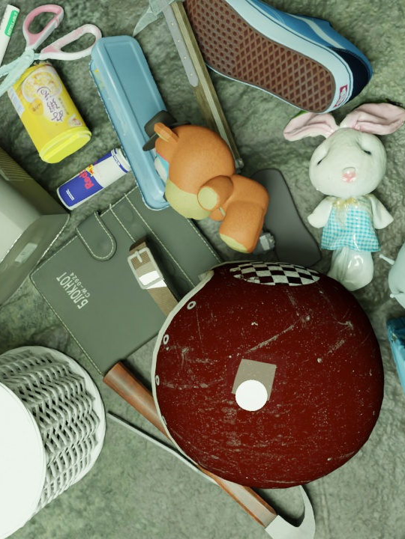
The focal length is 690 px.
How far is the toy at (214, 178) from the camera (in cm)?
71.9
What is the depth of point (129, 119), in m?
0.775
